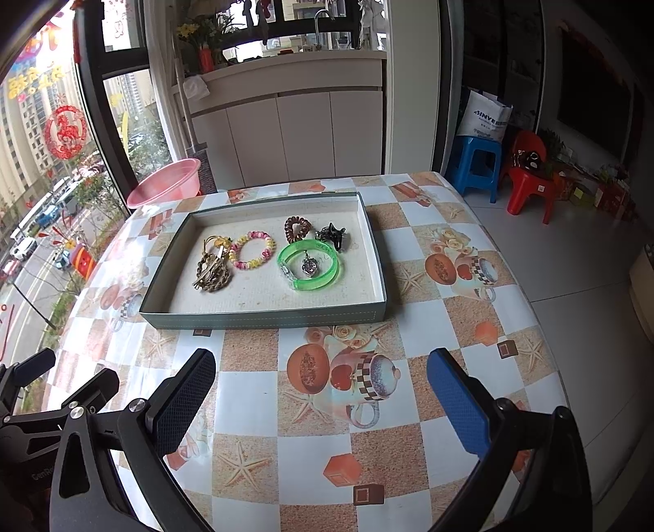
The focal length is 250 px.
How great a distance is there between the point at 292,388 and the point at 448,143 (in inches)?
58.01

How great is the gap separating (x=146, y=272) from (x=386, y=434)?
407 millimetres

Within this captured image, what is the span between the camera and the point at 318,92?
1.060 m

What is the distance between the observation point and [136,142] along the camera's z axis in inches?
41.13

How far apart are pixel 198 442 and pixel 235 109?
1.468 metres

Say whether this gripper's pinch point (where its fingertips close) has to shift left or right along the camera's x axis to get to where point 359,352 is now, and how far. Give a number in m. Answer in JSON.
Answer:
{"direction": "right", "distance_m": 0.037}

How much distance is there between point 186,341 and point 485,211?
66.51 inches

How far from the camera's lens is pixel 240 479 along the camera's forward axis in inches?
6.38

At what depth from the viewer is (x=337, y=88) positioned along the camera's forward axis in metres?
1.044

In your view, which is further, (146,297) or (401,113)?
(401,113)

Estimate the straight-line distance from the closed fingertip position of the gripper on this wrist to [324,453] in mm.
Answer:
123

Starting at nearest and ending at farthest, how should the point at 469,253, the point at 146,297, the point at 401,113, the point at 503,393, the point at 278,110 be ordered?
1. the point at 503,393
2. the point at 146,297
3. the point at 469,253
4. the point at 401,113
5. the point at 278,110

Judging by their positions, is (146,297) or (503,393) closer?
(503,393)

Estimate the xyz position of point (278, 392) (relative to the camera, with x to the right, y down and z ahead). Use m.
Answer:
(-0.039, 0.107, 0.220)

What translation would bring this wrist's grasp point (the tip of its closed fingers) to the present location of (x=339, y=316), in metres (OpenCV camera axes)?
(0.018, 0.000, 0.120)

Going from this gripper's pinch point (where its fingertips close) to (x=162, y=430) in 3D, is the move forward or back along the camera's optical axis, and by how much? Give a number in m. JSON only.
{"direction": "back", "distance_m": 0.070}

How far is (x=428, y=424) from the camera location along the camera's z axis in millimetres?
185

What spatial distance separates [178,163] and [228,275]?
1.090 meters

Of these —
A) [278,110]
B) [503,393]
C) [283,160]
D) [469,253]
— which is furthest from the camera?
[283,160]

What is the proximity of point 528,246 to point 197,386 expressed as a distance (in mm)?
1649

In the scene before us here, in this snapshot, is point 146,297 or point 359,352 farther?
point 146,297

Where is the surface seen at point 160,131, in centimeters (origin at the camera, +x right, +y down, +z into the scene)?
(-99.4, -91.6, 112.1)

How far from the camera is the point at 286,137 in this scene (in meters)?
1.268

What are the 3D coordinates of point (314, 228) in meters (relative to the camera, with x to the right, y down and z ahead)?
(-0.009, -0.077, 0.371)

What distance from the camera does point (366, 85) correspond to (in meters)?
1.024

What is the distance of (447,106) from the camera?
96.7 centimetres

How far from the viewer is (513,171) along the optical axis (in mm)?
1188
